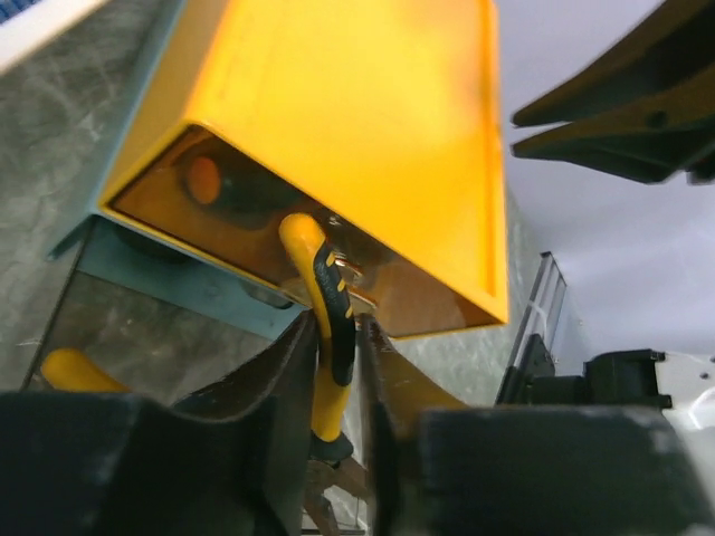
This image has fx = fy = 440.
<question>distance camera the spot at pixel (x=246, y=465)
Use cm. Round it.</question>
<answer>Around 7 centimeters.</answer>
<question>Tell me by how much the spot at pixel (x=622, y=194) is farther from the camera than the spot at pixel (x=651, y=75). Use cm. Round it.</question>
<answer>Around 42 centimeters.</answer>
<question>For this image, determine the depth of the spot at pixel (x=396, y=174). Use cm. Round it.</question>
<answer>Around 16 centimeters.</answer>
<question>Which of the spot at pixel (x=205, y=63) and the spot at pixel (x=526, y=288) is the camera farther from?</question>
<answer>The spot at pixel (x=526, y=288).</answer>
<question>Depth estimate for the spot at pixel (x=197, y=146), please. Use cm. Round it.</question>
<answer>Around 12 centimeters.</answer>
<question>What distance separates the spot at pixel (x=197, y=146) from the spot at pixel (x=622, y=194) in cm? Round it.</question>
<answer>Around 66 centimeters.</answer>
